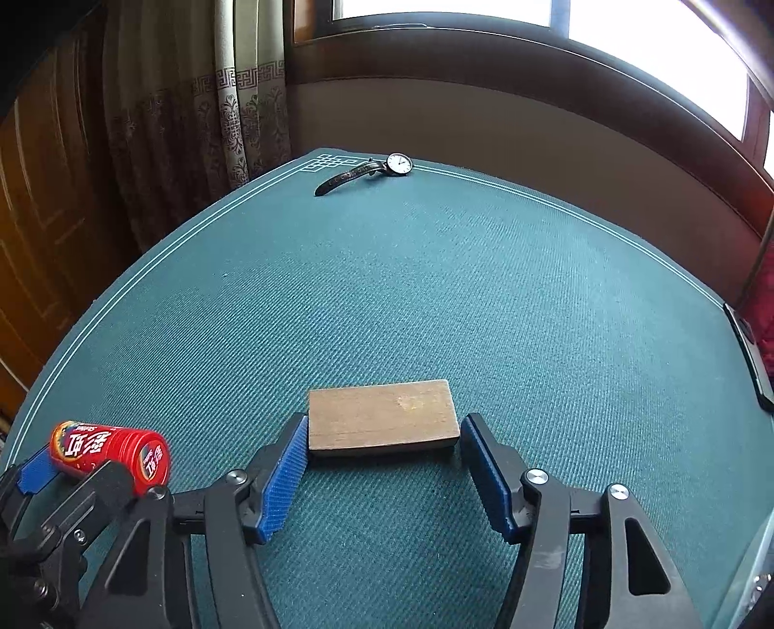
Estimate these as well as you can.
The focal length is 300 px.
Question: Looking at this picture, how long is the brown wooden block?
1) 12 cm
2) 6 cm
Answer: 2

